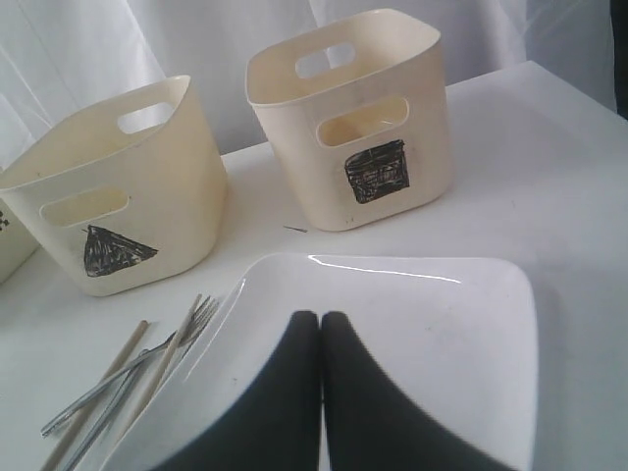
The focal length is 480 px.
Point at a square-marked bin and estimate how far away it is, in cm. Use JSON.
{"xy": [358, 174], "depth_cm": 37.9}
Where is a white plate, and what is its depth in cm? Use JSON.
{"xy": [447, 324], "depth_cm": 29.7}
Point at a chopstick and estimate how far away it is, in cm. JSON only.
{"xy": [81, 417], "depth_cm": 33.4}
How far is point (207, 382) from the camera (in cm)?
31.7
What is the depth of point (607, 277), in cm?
29.2
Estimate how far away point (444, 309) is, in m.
0.308
